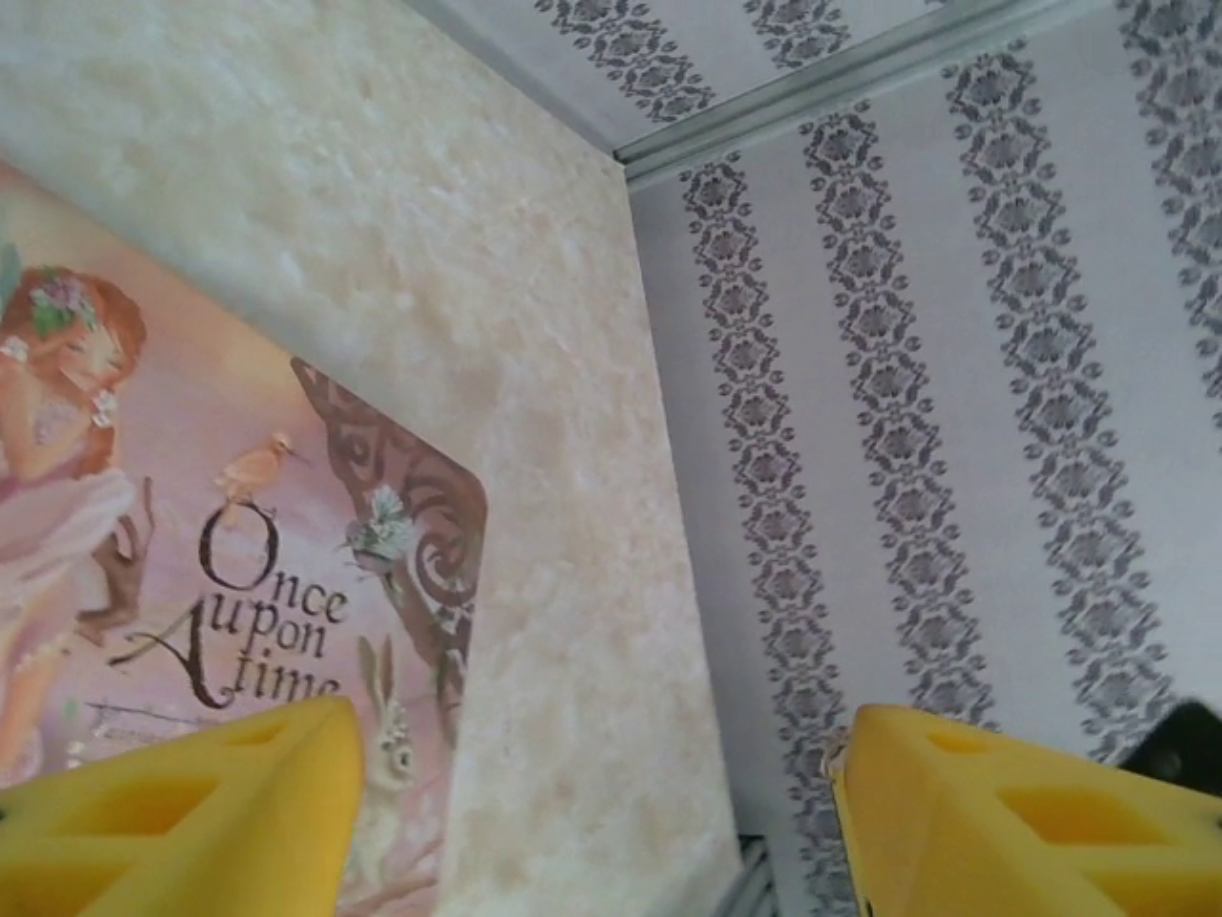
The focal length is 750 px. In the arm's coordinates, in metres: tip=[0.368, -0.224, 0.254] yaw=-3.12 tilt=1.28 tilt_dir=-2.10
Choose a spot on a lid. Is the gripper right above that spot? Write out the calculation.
Lid: pixel (193, 537)
Where the gripper would land: left of the picture
Offset right in the picture ~ 0.027 m
Offset up in the picture ~ 0.067 m
Picture right, in the arm's axes = (cos(yaw), sin(yaw)) = (cos(-3.12), sin(-3.12)) = (-1.000, -0.022)
Picture up, in the arm's axes = (-sin(yaw), cos(yaw)) = (0.022, -1.000)
Move = offset right * picture right + offset up * picture up = 0.027 * (-1.000, -0.022) + 0.067 * (0.022, -1.000) = (-0.026, -0.068) m
New position = tip + move = (0.368, -0.224) + (-0.026, -0.068) = (0.342, -0.292) m
Length of the move = sqrt((-0.026)**2 + (-0.068)**2) = 0.073 m
Lined up (within 0.02 m)? 0.073 >= 0.02, so no
